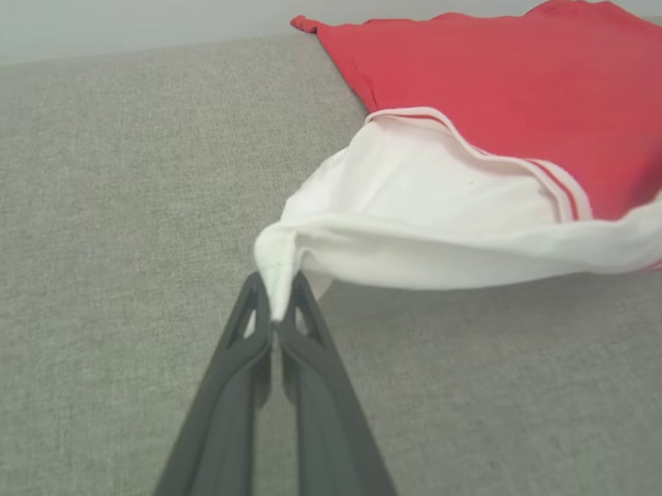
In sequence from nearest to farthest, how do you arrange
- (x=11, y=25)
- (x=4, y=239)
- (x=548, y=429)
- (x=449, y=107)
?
(x=548, y=429) < (x=4, y=239) < (x=449, y=107) < (x=11, y=25)

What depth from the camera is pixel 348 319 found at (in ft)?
0.57

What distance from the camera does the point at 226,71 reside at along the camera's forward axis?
0.29 m

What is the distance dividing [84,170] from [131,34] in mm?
348

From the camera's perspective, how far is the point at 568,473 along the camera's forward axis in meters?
0.15

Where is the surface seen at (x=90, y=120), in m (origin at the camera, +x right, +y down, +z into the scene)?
(-0.153, -0.082, 0.246)

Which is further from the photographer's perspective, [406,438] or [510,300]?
[510,300]

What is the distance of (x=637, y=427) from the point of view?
162 millimetres

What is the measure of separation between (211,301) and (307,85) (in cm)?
17.9

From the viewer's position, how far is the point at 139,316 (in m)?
0.17

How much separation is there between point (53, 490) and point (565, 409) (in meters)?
0.19

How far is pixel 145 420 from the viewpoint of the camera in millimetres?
143

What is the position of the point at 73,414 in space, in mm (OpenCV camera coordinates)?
(-96, 63, 142)

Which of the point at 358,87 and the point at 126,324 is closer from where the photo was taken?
the point at 126,324

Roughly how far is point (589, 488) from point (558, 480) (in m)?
0.01

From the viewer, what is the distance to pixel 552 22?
0.37m

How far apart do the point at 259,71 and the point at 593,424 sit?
0.923 feet

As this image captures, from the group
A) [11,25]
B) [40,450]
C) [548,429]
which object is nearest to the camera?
[40,450]

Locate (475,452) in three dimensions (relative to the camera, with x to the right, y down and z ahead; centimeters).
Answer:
(5.2, 7.4, 15.0)

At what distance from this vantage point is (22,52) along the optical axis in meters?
0.45

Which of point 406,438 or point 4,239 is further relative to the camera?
point 4,239

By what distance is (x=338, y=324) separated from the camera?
172 mm
